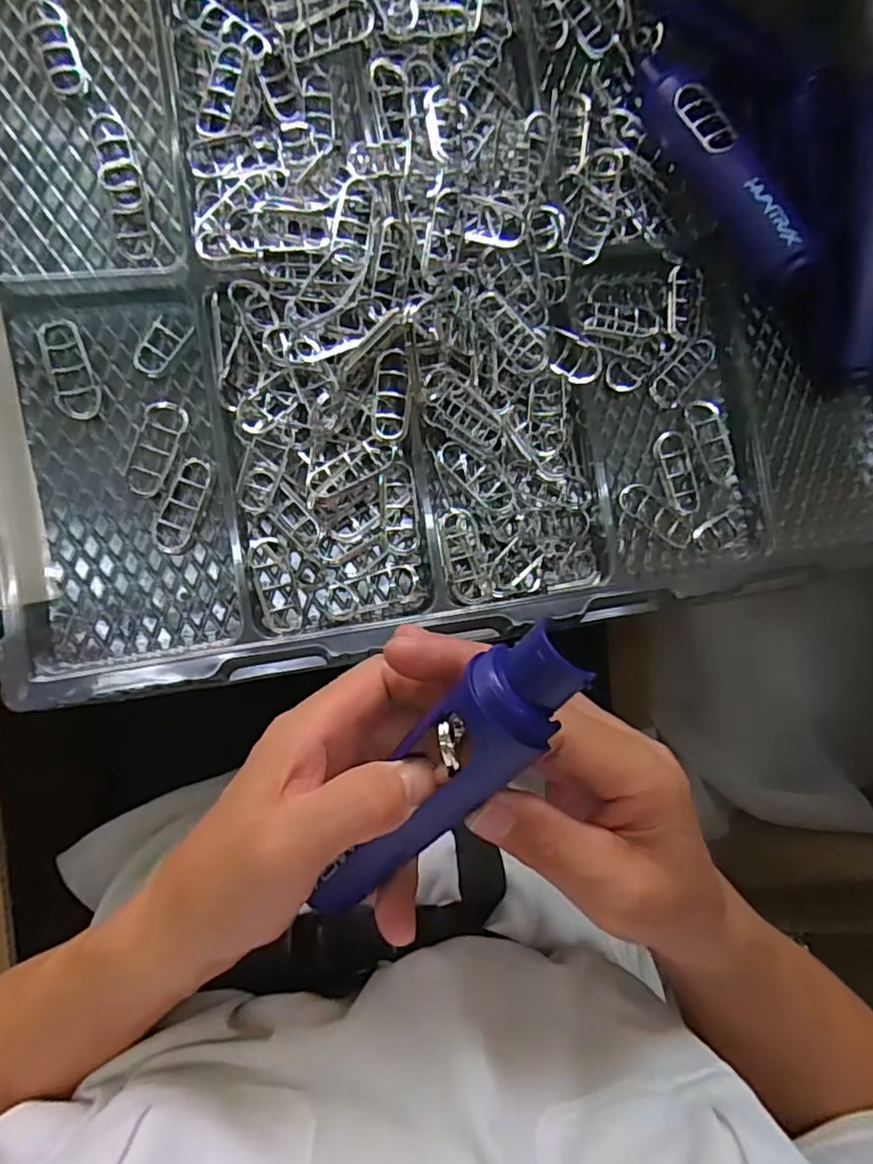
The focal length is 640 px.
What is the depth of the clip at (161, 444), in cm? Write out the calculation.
Edges: (173, 403), (137, 496)
True size ≈ 5.5 cm
Size in pixels = √((173 - 137)² + (496 - 403)²) = 100 px
Depth = focal length · true size / size in pixels = 640 · 5.5 / 100 = 35.2 cm
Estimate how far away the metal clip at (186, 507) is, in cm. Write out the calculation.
Edges: (200, 460), (165, 553)
True size ≈ 5.5 cm
Size in pixels = √((200 - 165)² + (553 - 460)²) = 99 px
Depth = focal length · true size / size in pixels = 640 · 5.5 / 99 = 35.6 cm
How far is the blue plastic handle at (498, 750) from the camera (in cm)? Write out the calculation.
Edges: (553, 644), (320, 914)
True size ≈ 13.3 cm
Size in pixels = √((553 - 320)² + (914 - 644)²) = 357 px
Depth = focal length · true size / size in pixels = 640 · 13.3 / 357 = 23.8 cm
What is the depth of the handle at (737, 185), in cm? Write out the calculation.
Edges: (643, 61), (799, 270)
True size ≈ 15.1 cm
Size in pixels = √((799 - 643)² + (270 - 61)²) = 261 px
Depth = focal length · true size / size in pixels = 640 · 15.1 / 261 = 37.0 cm
